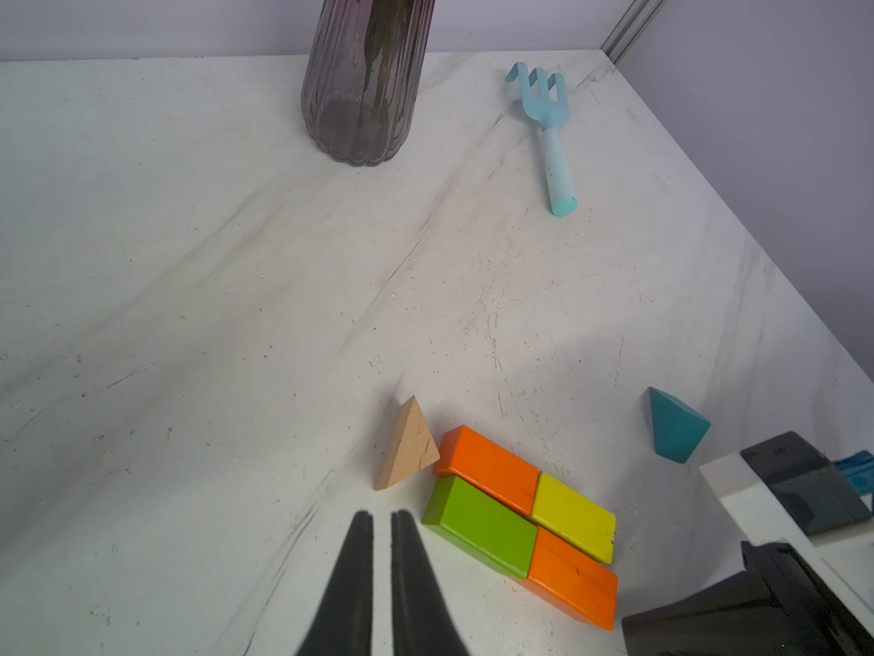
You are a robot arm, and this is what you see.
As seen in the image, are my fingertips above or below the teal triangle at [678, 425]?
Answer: The fingertips appear below the teal triangle at [678, 425] in the image.
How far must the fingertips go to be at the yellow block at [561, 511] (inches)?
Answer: Around 7.6 inches, I'd say.
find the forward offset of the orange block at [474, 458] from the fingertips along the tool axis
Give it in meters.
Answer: The orange block at [474, 458]: 0.112 meters.
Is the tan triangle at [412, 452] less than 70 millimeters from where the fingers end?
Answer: no
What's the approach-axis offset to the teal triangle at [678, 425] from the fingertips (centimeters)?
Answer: Around 17.6 centimeters forward.
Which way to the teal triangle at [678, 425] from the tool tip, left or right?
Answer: I'd say right.
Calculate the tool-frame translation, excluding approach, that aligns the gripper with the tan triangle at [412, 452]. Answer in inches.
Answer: It's 0.6 inches right and 3.2 inches down.
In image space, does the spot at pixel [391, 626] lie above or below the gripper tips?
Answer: The spot at pixel [391, 626] appears below the gripper tips in the camera image.
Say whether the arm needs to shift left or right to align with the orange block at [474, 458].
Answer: Right, judging by the image.
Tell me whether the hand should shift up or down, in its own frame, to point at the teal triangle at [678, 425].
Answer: It's down in the gripper's frame.
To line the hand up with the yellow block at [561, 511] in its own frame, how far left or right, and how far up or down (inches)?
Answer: It's 4.5 inches right and 4.8 inches down in the gripper's frame.
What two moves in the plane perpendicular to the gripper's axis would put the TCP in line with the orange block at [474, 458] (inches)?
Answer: Shift 2.2 inches right and 3.6 inches down.
